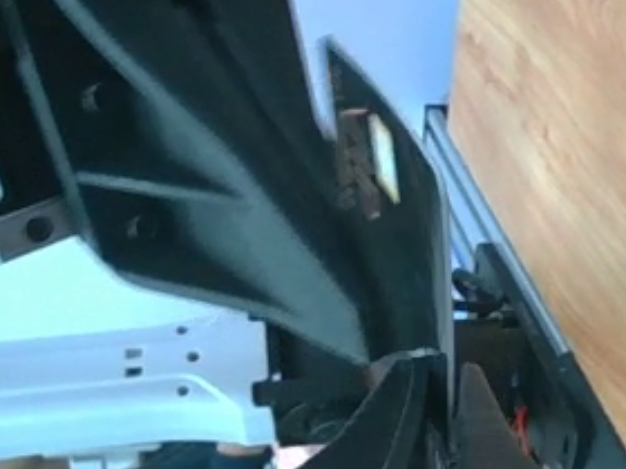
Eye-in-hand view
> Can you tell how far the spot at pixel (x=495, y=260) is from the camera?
598 mm
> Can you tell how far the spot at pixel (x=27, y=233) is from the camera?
222 mm
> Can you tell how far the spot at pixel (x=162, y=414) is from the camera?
494 mm
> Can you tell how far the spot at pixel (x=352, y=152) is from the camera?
177 mm
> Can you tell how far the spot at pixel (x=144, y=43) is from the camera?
178 mm
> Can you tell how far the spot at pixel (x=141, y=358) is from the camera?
504 mm
